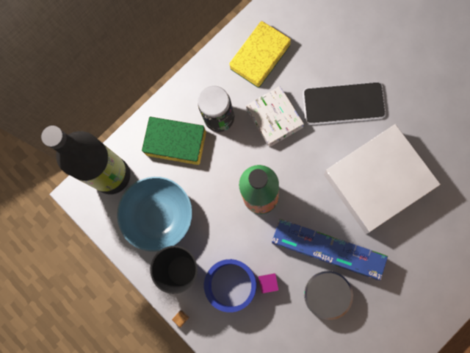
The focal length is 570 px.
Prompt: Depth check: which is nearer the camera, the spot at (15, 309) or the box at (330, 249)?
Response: The box at (330, 249).

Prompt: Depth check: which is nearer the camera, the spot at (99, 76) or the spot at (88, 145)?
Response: The spot at (88, 145).

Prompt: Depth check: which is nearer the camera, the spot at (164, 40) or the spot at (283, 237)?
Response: The spot at (283, 237).

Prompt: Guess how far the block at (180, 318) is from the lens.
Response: 102.7 cm.

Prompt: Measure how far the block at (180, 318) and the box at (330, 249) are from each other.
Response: 29.6 cm.

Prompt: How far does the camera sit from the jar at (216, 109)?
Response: 100.0 cm.

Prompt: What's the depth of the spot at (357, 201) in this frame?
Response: 101.6 cm.

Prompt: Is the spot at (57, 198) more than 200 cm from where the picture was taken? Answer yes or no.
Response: No.

